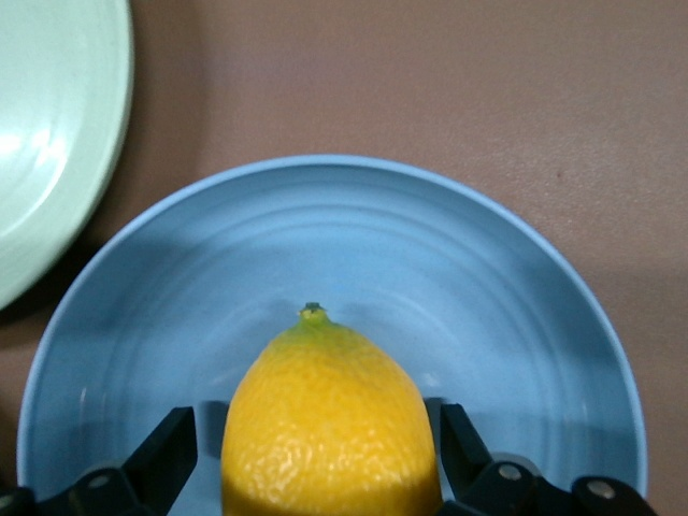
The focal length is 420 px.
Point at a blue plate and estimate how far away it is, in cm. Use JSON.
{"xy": [484, 278], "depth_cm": 13.6}
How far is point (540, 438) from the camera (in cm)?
13.9
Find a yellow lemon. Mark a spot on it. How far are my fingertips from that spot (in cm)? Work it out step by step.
Where the fingertips would meet: pixel (319, 411), depth ≈ 16.4 cm
Yellow lemon: pixel (328, 420), depth ≈ 9.5 cm
Ahead = object depth − fingertip depth = 9.5 − 16.4 = -6.9 cm
Right of the fingertips ≈ 0.7 cm
Down from the fingertips ≈ -2.3 cm
Straight-line distance = √(ahead² + right² + down²) = √((-6.9)² + 0.7² + (-2.3)²) = 7.3 cm
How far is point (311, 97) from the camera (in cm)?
14.7
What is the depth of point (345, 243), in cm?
13.8
